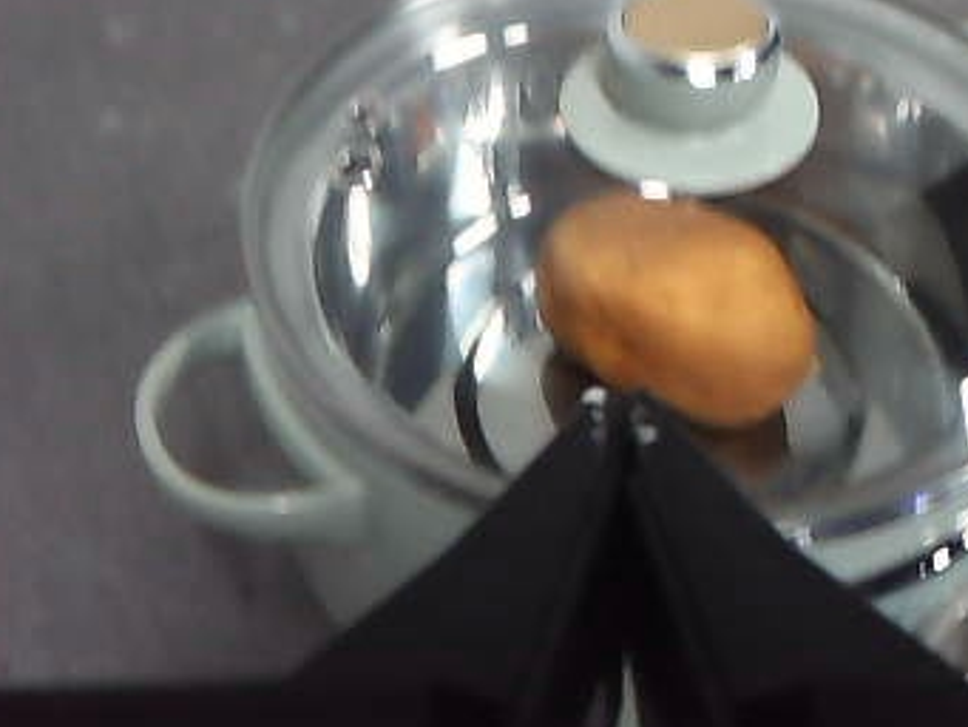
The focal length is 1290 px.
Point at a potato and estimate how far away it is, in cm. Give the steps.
Position in the image: (671, 299)
Endpoints: (542, 247), (812, 360)
Span in pixels = √((812 - 542)² + (360 - 247)²) = 293 px
True span ≈ 9.6 cm
Distance = focal length × true span / span in pixels = 1290 × 9.6 / 293 = 42.3 cm
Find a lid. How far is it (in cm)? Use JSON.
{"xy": [918, 180], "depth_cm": 41.5}
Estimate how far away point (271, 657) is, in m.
0.407
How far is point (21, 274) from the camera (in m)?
0.527
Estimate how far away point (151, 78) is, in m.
0.621
